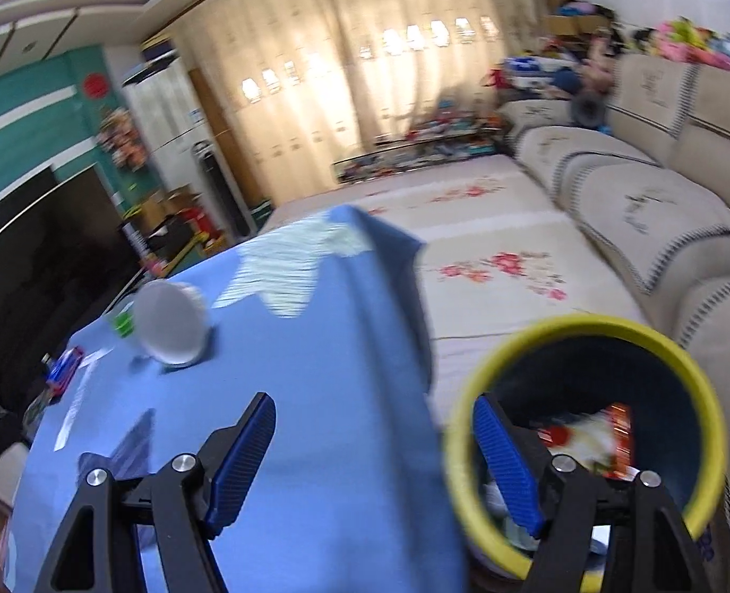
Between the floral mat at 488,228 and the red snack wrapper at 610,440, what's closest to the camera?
the red snack wrapper
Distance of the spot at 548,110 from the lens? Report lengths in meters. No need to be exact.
approx. 1.5 metres
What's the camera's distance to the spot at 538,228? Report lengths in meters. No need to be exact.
approx. 1.2 metres
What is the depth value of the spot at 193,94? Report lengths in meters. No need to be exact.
approx. 2.0 metres
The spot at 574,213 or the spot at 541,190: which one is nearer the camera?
the spot at 574,213
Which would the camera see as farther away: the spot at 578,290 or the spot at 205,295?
the spot at 578,290
